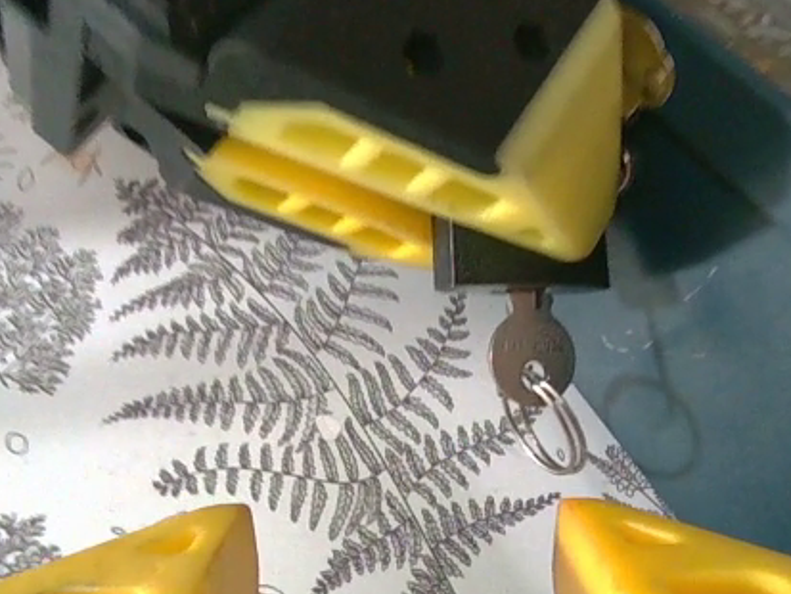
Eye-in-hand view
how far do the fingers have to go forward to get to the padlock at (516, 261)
4.1 cm.
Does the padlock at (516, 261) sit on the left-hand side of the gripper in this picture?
No.
